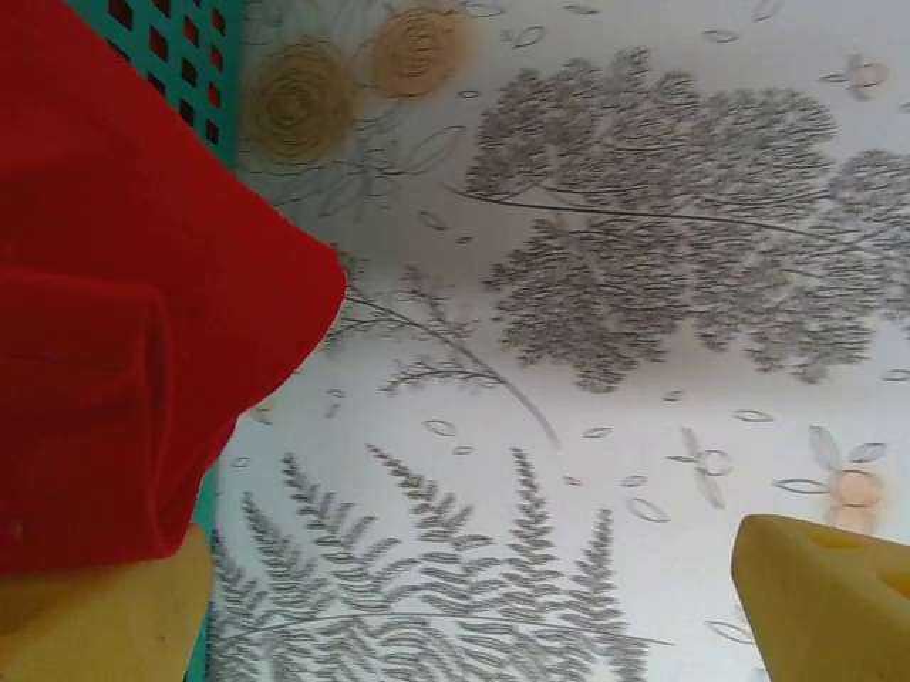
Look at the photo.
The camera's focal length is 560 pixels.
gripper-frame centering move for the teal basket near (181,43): left: 82 mm, up: 80 mm
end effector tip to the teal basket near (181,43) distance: 158 mm
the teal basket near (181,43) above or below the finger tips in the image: above
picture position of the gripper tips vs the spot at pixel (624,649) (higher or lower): higher
